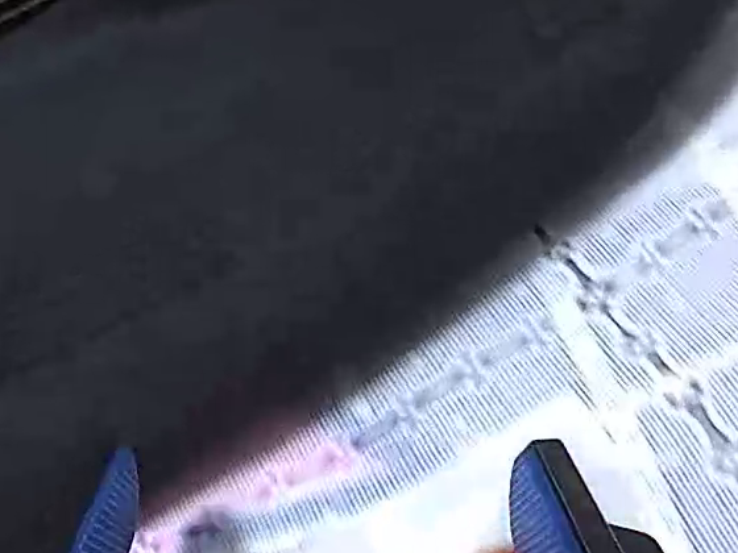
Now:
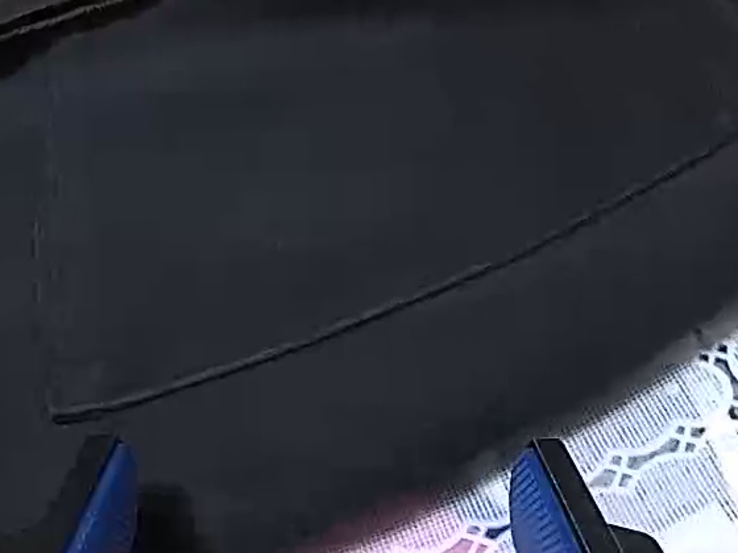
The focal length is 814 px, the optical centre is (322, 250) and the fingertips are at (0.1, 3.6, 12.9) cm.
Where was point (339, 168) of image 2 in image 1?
[197, 132]
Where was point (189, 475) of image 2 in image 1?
[78, 424]
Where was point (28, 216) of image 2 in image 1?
out of view
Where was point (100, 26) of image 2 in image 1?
out of view
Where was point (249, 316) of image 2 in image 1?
[118, 271]
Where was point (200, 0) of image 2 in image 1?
[79, 4]
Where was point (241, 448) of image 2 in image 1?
[115, 387]
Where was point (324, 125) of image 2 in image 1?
[185, 97]
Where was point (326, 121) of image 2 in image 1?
[186, 93]
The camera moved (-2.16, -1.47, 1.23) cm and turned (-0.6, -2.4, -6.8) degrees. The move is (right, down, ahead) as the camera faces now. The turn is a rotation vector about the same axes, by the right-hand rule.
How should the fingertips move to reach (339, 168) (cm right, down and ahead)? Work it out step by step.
Match in image 1: (197, 132)
Lens distortion: small
Without the rotation = (197, 132) rotated by (0.6, 2.4, 6.8) degrees = (247, 112)
Disparity in x = 247 - 339 = -92 px
Pixels from centre = 247 - 322 = -75 px
Depth = (focal length × move right - pixels from centre × move ahead) / disparity = (814 × (-2.16) - (-75) × 1.23) / (-92) = (-1758.24 - (-92.25)) / (-92) = -1665.99 / (-92) = 18.1 cm
Right of the camera = (x - centre x) × depth / focal length = (339 - 322) × 18.1 / 814 = 0.4 cm
Down from the camera = (y - centre y) × depth / focal length = (168 - 250) × 18.1 / 814 = -1.8 cm
Offset = (right, down, depth) - fingertips = (0.4, -1.8, 18.1) - (0.1, 3.6, 12.9) = (0.3, -5.4, 5.2) cm
Between the fingers? no
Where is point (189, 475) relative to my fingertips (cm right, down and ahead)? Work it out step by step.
Match in image 1: (78, 424)
Lens distortion: too large to triangulate
Depth by eye ≈ 14.4 cm
Right of the camera ≈ -2.5 cm
Down from the camera ≈ 4.1 cm
Offset = (right, down, depth) - fingertips = (-2.5, 4.1, 14.4) - (0.1, 3.6, 12.9) = (-2.6, 0.5, 1.5) cm
Between the fingers? maybe
